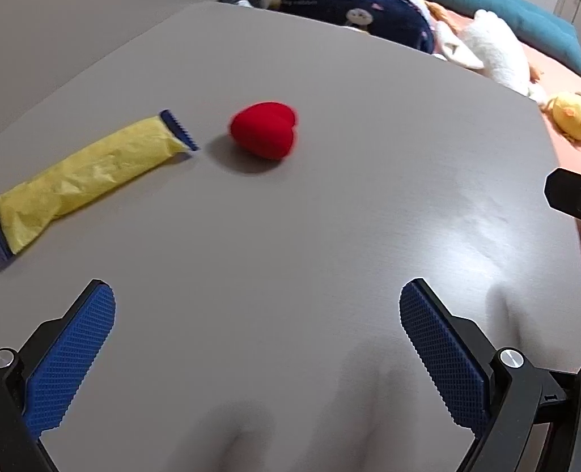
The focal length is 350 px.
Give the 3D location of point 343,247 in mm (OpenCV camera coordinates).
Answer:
(30, 7, 196)

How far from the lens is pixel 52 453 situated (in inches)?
4.29

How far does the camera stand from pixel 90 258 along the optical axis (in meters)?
0.170

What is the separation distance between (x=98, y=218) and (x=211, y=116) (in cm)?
11.8

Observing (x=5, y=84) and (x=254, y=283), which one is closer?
(x=254, y=283)

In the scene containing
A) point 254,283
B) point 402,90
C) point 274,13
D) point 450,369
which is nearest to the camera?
point 450,369

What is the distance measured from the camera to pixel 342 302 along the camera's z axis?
17.6cm

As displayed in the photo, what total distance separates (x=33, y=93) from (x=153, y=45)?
0.470 feet

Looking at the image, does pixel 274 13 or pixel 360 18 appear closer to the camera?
pixel 274 13

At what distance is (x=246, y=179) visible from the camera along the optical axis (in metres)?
0.217

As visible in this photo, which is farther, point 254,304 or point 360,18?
point 360,18

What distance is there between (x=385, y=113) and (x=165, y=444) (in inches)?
11.08

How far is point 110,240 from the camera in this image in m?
0.179

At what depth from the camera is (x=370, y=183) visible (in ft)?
0.745

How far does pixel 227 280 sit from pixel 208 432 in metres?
0.078

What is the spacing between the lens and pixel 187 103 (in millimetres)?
257

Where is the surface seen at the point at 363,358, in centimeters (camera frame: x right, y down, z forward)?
(3.6, 6.0, 16.0)

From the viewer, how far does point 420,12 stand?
526 millimetres

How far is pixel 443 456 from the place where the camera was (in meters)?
0.133

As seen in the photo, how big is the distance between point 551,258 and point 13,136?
439mm

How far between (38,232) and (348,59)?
0.326 metres

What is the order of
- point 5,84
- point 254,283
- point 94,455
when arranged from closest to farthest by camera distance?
point 94,455 < point 254,283 < point 5,84

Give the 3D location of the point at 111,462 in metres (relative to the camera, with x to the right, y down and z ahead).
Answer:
(-0.074, 0.103, 0.115)
